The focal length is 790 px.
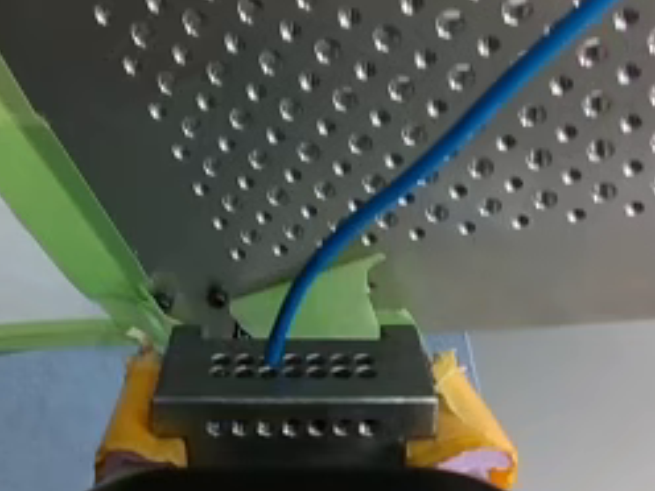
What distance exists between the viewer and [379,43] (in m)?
0.267

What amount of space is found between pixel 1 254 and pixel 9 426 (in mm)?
161

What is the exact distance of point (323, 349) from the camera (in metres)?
0.123

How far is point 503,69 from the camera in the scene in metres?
0.267

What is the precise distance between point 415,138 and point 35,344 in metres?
0.270

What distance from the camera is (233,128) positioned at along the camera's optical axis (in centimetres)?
29.9

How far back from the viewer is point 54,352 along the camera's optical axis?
0.453 m

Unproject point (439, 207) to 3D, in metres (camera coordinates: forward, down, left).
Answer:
(0.323, -0.015, -0.045)

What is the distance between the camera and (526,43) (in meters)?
0.259

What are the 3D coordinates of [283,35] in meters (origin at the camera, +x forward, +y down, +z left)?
(0.268, -0.070, 0.015)

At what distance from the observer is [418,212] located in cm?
32.0

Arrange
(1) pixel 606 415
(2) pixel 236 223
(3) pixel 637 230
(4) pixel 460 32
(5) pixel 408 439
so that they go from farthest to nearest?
(1) pixel 606 415 > (2) pixel 236 223 > (3) pixel 637 230 > (4) pixel 460 32 > (5) pixel 408 439

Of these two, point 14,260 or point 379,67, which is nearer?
point 379,67

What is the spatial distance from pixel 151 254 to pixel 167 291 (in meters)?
0.027

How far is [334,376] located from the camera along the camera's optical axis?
0.383ft

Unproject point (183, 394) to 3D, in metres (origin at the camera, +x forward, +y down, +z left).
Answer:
(0.112, 0.021, 0.021)

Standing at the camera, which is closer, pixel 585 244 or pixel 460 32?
pixel 460 32

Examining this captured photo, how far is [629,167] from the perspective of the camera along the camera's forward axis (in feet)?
0.968

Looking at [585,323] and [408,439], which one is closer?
[408,439]

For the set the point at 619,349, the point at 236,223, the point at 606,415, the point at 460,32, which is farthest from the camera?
the point at 606,415

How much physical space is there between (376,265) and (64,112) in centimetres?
14.4

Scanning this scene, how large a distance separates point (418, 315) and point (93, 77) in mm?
178
